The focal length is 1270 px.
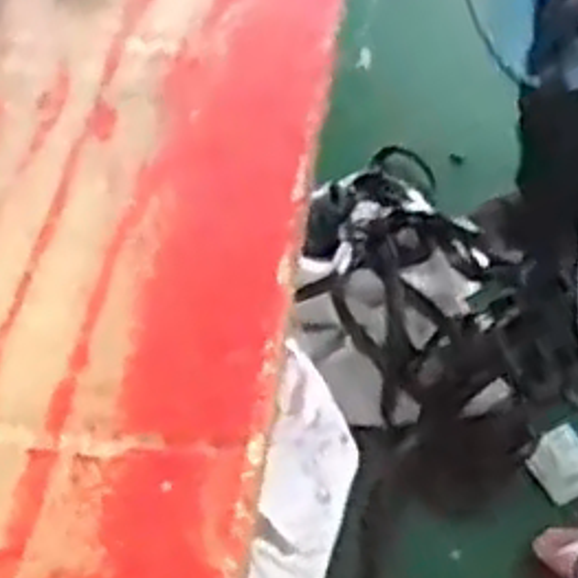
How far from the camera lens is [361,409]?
1.754 m

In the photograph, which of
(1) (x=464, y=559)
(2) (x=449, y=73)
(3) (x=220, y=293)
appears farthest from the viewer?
(2) (x=449, y=73)

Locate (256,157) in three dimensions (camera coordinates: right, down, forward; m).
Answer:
(-0.030, -0.116, 1.139)

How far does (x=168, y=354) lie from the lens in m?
1.005

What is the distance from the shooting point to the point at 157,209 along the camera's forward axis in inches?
43.31

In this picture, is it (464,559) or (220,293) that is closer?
(220,293)

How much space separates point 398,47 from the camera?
252.9 cm

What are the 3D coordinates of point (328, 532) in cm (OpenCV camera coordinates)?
(3.8, 23.2, 120.8)

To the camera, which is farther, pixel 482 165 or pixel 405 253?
pixel 482 165

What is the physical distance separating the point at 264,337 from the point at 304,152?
20.9 centimetres

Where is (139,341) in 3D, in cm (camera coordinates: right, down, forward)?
(-12.0, 4.2, 101.6)

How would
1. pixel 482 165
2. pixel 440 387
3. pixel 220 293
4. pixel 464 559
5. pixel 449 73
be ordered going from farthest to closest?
pixel 449 73 > pixel 482 165 > pixel 440 387 > pixel 464 559 > pixel 220 293

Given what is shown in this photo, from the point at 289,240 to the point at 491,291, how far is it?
83.7 cm

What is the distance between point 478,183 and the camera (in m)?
2.208

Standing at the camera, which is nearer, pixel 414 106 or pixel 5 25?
pixel 5 25

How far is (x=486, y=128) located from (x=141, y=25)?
121.9 cm

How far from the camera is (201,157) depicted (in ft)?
3.731

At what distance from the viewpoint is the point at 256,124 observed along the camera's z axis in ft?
3.816

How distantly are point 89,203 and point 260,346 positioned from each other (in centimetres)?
21.4

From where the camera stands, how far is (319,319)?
6.063 feet

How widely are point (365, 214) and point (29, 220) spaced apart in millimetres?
866

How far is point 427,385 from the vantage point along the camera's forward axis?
1.900m

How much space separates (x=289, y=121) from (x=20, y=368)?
34.6 centimetres
